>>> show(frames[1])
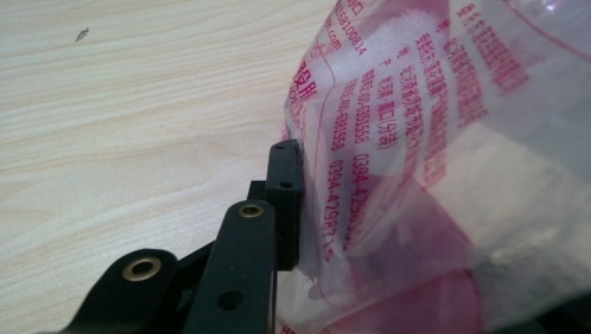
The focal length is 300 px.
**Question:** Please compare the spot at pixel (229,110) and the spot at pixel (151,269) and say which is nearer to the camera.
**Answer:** the spot at pixel (151,269)

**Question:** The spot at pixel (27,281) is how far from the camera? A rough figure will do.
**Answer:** 5 inches

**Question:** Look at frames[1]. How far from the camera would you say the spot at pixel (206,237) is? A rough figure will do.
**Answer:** 5 inches

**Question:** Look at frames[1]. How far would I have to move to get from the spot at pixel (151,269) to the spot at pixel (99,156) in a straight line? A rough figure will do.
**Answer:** 5 inches

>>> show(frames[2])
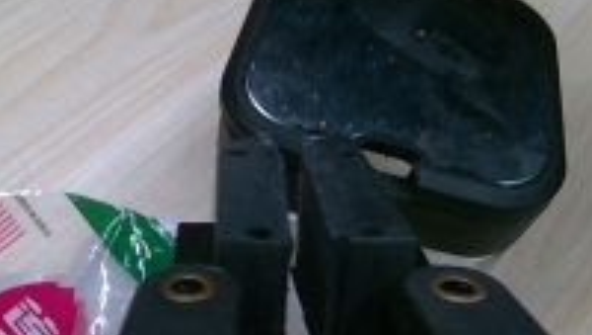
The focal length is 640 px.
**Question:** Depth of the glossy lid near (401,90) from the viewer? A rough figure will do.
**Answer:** 6 inches

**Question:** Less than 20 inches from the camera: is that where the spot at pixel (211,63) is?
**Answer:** yes

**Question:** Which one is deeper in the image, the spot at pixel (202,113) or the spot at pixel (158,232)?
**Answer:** the spot at pixel (202,113)

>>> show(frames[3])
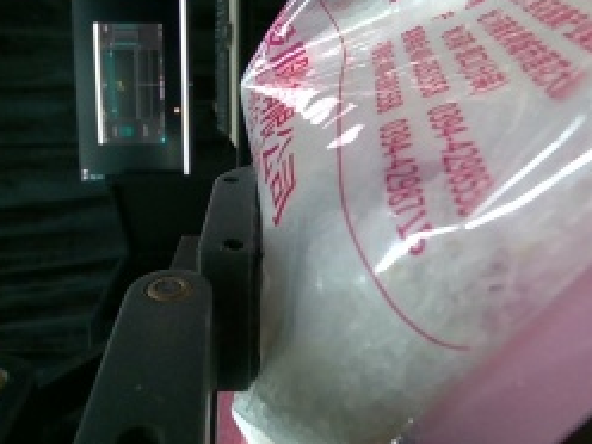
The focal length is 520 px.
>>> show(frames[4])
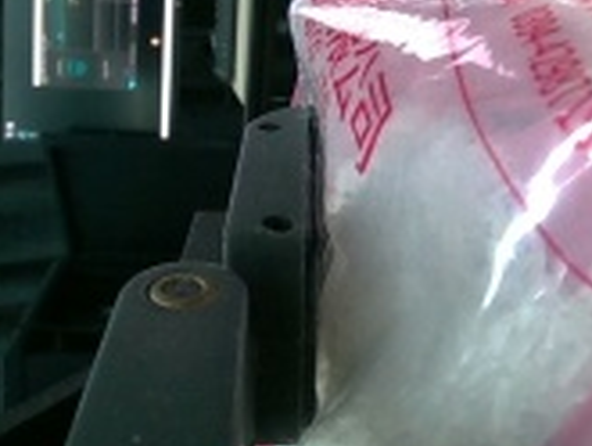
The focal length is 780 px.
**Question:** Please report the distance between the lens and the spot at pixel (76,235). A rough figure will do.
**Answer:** 77 inches

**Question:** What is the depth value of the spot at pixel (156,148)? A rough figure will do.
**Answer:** 65 inches

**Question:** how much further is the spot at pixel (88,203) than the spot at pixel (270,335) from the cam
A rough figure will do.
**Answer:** 69 inches

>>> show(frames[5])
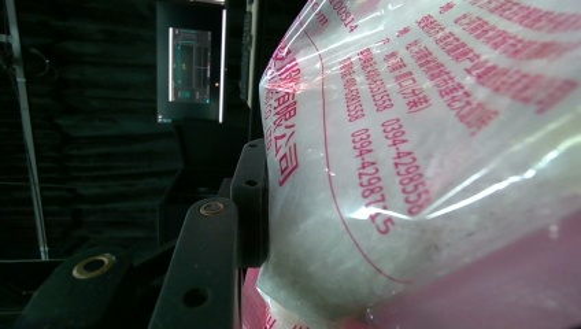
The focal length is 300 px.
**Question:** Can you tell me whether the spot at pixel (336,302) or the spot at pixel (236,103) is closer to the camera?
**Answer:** the spot at pixel (336,302)

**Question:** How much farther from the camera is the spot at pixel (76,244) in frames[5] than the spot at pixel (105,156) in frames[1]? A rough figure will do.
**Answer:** 75 inches

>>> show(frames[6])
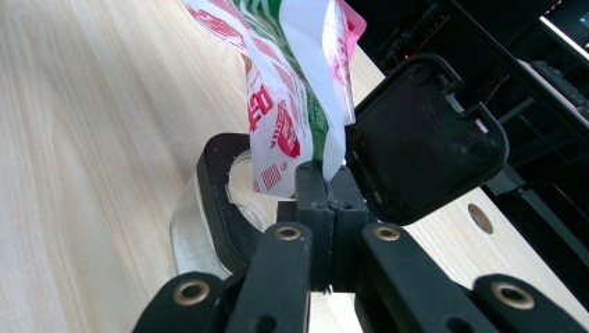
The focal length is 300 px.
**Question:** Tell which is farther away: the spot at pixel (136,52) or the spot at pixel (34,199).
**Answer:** the spot at pixel (136,52)

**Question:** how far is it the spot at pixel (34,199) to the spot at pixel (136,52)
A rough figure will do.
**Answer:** 7 inches

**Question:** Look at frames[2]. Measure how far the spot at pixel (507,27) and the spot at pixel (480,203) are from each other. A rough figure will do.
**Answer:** 2 inches

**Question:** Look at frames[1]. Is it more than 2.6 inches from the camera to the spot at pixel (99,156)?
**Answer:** yes

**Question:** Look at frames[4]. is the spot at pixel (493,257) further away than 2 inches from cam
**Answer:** yes

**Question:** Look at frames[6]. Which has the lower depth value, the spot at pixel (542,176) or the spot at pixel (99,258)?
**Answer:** the spot at pixel (99,258)

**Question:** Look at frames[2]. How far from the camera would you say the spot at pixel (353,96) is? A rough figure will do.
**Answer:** 5 inches

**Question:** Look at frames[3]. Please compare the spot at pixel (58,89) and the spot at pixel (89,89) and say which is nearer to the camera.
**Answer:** the spot at pixel (89,89)

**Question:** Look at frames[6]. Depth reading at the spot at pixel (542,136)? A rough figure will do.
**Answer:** 59 inches

